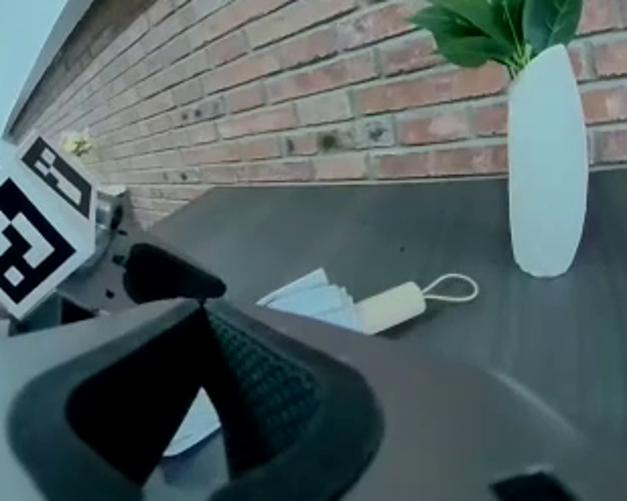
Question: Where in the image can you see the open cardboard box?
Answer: not in this picture

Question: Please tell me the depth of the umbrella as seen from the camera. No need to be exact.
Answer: 268 mm

